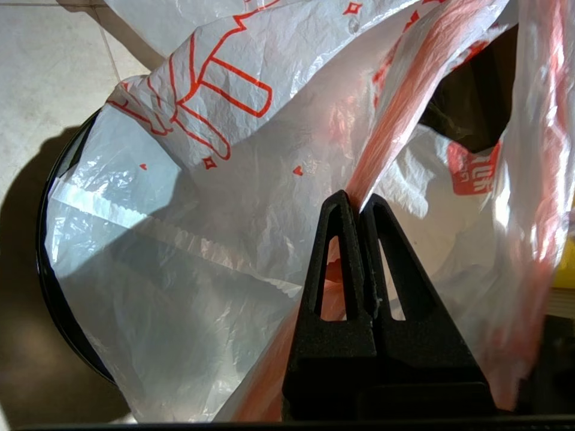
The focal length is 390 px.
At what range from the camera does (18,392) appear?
449mm

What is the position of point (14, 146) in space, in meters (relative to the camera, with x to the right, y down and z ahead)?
(-0.308, -0.078, 0.468)

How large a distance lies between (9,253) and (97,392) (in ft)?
0.624

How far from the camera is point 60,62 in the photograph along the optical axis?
1.601 feet

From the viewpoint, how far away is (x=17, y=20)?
0.467 metres

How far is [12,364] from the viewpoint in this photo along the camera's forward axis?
450mm

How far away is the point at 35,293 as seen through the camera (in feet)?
1.534

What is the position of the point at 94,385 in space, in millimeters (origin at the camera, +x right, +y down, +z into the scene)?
(-229, 203, 483)

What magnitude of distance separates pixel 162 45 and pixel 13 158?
0.212m

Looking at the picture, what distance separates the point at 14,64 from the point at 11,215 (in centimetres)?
17.0

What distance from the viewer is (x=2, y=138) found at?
0.464 m

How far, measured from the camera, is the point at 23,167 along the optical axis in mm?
473

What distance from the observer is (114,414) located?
0.488 m

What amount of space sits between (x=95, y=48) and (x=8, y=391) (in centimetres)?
40.8

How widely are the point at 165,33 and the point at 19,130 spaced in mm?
199

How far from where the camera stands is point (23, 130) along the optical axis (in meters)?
0.472

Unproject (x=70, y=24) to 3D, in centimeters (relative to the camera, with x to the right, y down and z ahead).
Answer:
(-25.9, -23.0, 49.3)
